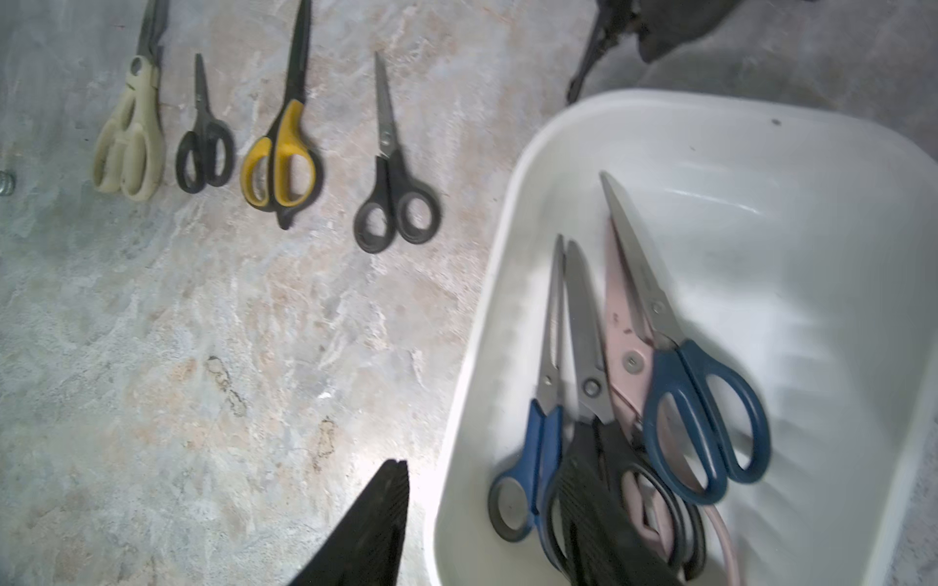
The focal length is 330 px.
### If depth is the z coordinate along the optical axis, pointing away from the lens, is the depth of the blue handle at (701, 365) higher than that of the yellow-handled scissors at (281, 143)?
no

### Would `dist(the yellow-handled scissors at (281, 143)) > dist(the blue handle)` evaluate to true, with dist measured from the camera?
yes

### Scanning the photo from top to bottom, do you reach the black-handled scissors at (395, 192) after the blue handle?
no

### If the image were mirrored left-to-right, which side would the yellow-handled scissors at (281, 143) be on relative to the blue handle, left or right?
right

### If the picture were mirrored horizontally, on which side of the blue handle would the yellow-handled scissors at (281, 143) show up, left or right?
right

